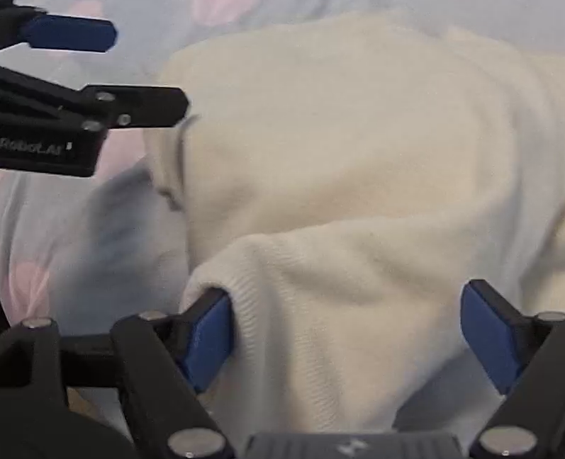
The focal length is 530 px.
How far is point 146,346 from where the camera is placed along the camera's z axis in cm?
8.8

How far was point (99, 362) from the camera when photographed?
0.09m

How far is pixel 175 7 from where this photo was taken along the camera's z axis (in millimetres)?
398

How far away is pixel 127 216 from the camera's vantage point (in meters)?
0.34

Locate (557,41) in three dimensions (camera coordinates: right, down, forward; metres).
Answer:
(0.161, -0.110, 0.269)

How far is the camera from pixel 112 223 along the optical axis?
34.0 cm

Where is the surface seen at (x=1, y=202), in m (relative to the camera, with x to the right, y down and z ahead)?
(-0.236, -0.016, 0.398)

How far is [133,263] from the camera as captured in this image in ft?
1.06

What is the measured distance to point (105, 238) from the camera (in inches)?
13.32

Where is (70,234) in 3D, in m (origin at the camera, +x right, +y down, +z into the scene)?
(-0.149, 0.006, 0.352)

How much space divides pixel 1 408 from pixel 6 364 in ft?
0.07

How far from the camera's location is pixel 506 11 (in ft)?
0.94

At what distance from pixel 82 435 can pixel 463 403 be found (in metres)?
0.19

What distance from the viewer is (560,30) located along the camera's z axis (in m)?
0.27

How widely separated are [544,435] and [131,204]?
31.2cm
